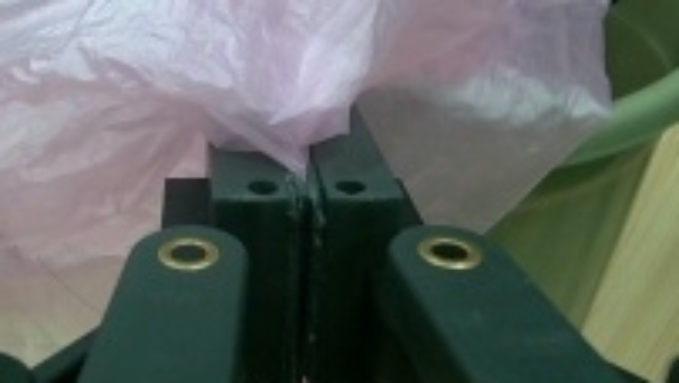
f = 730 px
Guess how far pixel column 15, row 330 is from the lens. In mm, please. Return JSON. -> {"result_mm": 139}
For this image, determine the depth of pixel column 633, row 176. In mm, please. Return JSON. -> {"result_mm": 230}
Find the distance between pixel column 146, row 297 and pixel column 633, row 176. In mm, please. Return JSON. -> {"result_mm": 193}
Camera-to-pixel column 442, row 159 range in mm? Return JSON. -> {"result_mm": 142}
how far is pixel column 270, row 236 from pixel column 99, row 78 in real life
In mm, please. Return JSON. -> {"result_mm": 45}
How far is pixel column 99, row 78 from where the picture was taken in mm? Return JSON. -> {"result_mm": 112}
